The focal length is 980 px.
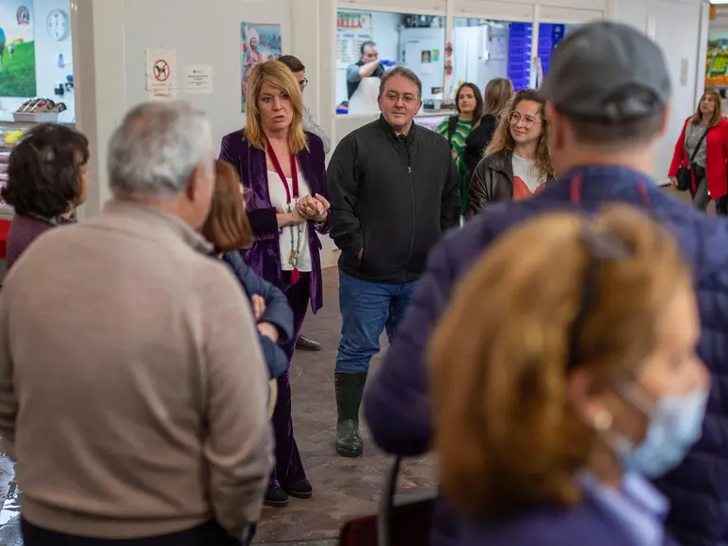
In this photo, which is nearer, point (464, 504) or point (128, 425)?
point (464, 504)

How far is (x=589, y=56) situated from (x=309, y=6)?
22.4 feet

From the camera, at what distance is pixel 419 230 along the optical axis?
15.0 feet

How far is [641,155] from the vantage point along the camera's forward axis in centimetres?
166

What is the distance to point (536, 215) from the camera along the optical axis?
1610 mm

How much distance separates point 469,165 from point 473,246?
5.71 meters

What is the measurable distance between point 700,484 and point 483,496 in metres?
0.67

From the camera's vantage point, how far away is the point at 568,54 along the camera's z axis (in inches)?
65.4

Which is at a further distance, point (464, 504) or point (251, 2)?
point (251, 2)

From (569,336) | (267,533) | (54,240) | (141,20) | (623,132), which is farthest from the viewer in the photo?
(141,20)

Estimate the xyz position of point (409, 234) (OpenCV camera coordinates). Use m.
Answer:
(0.21, -0.18, 4.54)

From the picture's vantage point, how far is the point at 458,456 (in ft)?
3.41

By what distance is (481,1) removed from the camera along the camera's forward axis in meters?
11.0

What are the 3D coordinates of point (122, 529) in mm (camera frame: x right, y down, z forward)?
(-475, 506, 1908)

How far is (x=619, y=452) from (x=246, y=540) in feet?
4.79

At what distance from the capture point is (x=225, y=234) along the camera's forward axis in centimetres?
263

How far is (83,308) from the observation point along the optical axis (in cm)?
183

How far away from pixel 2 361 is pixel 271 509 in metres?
2.22

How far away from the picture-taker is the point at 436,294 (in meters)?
1.65

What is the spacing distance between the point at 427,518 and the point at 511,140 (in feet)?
9.73

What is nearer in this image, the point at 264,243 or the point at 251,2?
the point at 264,243

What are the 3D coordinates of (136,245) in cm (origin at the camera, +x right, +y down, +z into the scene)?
(-44, -5, 187)

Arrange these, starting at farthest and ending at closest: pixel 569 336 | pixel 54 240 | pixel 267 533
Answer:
pixel 267 533 → pixel 54 240 → pixel 569 336
